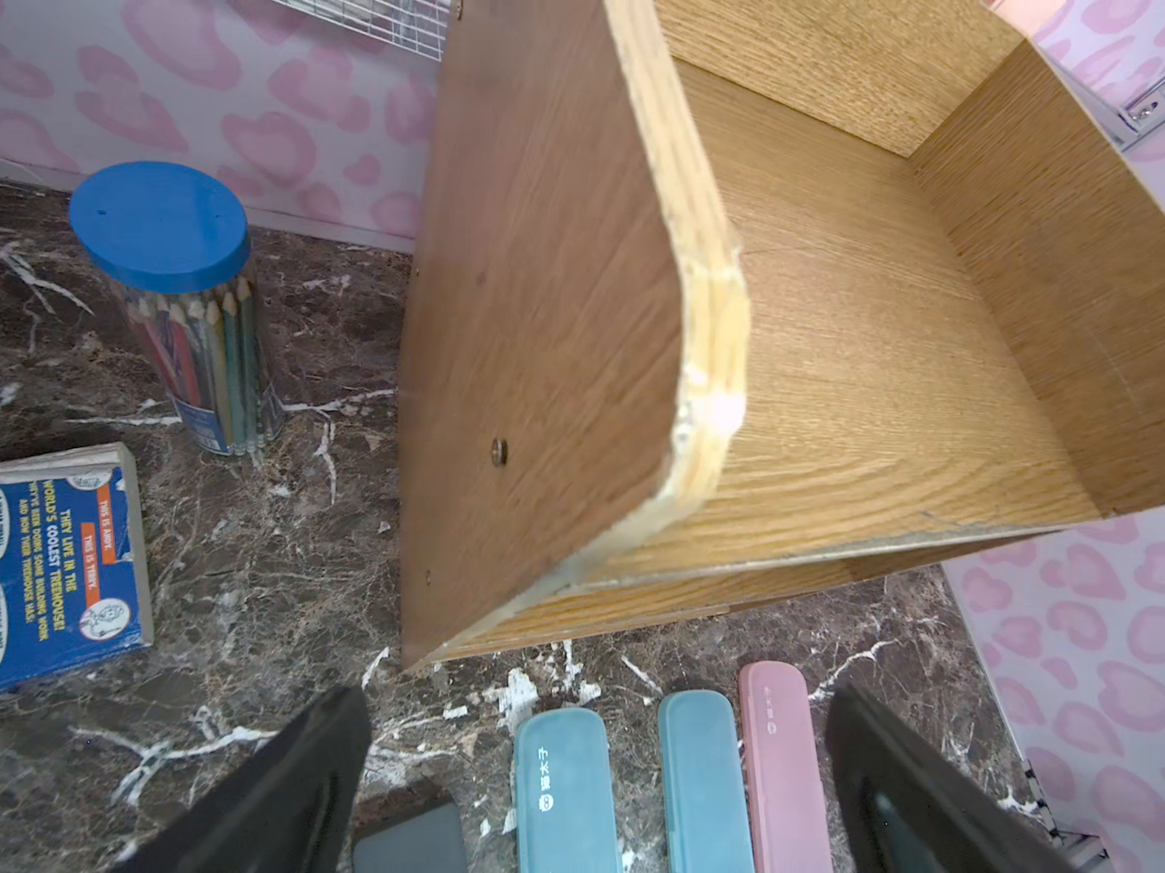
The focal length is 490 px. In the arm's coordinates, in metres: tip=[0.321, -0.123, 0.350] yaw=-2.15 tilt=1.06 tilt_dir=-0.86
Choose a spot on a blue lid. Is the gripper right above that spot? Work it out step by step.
Blue lid: pixel (157, 220)
Where the gripper would land: (390, 731)
Gap right in the image ≈ -0.168 m
Gap up in the image ≈ 0.200 m
Image right, in the arm's axes = (cos(yaw), sin(yaw)) = (cos(-2.15), sin(-2.15)) = (-0.547, -0.837)
Image up, in the arm's axes = (-sin(yaw), cos(yaw)) = (0.837, -0.547)
Move = gap right × image right + gap up × image up = -0.168 × (-0.547, -0.837) + 0.200 × (0.837, -0.547) = (0.259, 0.031) m
New position = tip + move = (0.321, -0.123) + (0.259, 0.031) = (0.580, -0.092) m
Distance to move = √(0.259² + 0.031²) = 0.261 m
Lined up (within 0.02 m)? 0.261 ≥ 0.02, so no
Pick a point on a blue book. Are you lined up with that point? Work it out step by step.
Blue book: pixel (31, 595)
Where the gripper would land: (390, 731)
Gap right in the image ≈ -0.219 m
Gap up in the image ≈ 0.066 m
Image right, in the arm's axes = (cos(yaw), sin(yaw)) = (cos(-2.15), sin(-2.15)) = (-0.547, -0.837)
Image up, in the arm's axes = (-sin(yaw), cos(yaw)) = (0.837, -0.547)
Move = gap right × image right + gap up × image up = -0.219 × (-0.547, -0.837) + 0.066 × (0.837, -0.547) = (0.175, 0.147) m
New position = tip + move = (0.321, -0.123) + (0.175, 0.147) = (0.496, 0.024) m
Distance to move = √(0.175² + 0.147²) = 0.229 m
Lined up (within 0.02 m)? 0.229 ≥ 0.02, so no
